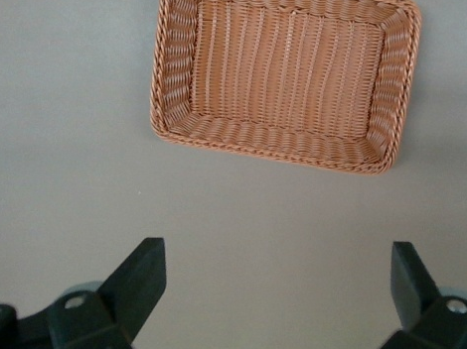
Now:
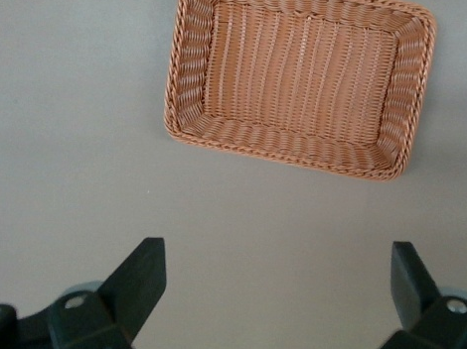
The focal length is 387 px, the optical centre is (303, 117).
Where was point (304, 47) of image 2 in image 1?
[290, 42]
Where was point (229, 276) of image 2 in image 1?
[223, 274]
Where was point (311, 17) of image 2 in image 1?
[295, 12]
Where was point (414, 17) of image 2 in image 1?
[399, 8]
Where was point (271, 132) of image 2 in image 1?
[260, 129]
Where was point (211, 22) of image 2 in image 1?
[195, 20]
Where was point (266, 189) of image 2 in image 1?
[257, 187]
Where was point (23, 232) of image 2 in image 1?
[16, 236]
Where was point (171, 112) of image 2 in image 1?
[157, 112]
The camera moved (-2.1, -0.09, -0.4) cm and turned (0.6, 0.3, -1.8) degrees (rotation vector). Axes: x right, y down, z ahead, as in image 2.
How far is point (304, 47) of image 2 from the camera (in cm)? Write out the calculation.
In image 1: (290, 42)
Lens distortion: small
Without the rotation = (290, 42) rotated by (-0.6, -0.3, 1.8) degrees = (290, 46)
Disparity in x = 290 - 304 = -14 px
Pixels from centre = 290 - 303 = -13 px
Depth = (focal length * move right - pixels from centre * move ahead) / disparity = (387 * (-2.1) - (-13) * (-0.4)) / (-14) = (-812.7 - 5.2) / (-14) = -817.9 / (-14) = 58.4 cm
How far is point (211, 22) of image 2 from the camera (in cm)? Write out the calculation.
In image 1: (195, 20)
Lens distortion: small
Without the rotation = (195, 20) rotated by (-0.6, -0.3, 1.8) degrees = (196, 21)
Disparity in x = 196 - 211 = -15 px
Pixels from centre = 196 - 303 = -107 px
Depth = (focal length * move right - pixels from centre * move ahead) / disparity = (387 * (-2.1) - (-107) * (-0.4)) / (-15) = (-812.7 - 42.8) / (-15) = -855.5 / (-15) = 57.0 cm
